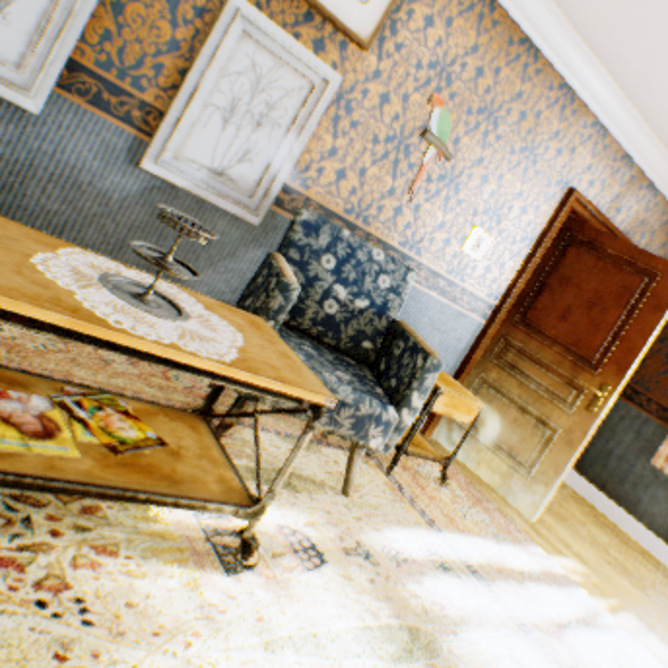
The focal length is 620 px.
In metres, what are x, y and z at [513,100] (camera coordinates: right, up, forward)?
(1.30, 1.68, 4.26)

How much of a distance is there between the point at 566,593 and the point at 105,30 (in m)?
3.95

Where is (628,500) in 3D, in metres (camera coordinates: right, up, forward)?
(3.01, -1.68, 6.08)

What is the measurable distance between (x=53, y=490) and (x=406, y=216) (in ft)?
9.92

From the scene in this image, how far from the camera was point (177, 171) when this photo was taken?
3390mm

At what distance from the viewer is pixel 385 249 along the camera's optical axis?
170 inches

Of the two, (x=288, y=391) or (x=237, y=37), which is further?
(x=237, y=37)

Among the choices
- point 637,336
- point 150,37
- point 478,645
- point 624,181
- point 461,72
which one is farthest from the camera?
point 624,181

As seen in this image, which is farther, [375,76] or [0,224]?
[375,76]

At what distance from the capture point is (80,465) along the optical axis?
199 cm

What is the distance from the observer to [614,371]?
454cm

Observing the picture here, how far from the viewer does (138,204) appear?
3.45 m

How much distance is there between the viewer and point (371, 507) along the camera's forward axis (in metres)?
3.37

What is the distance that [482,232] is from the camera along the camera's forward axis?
4.67m

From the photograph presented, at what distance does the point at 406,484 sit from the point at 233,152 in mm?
2276

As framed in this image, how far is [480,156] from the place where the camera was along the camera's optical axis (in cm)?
435

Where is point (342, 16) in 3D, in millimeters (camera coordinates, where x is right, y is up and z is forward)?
(63, 1754, 3373)

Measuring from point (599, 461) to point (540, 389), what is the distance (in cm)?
212

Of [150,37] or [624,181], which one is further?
[624,181]

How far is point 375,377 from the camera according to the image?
11.9 ft

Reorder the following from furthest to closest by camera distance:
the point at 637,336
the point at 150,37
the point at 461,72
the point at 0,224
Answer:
the point at 637,336 > the point at 461,72 > the point at 150,37 > the point at 0,224

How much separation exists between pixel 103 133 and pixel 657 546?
581cm

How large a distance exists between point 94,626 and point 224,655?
0.38m
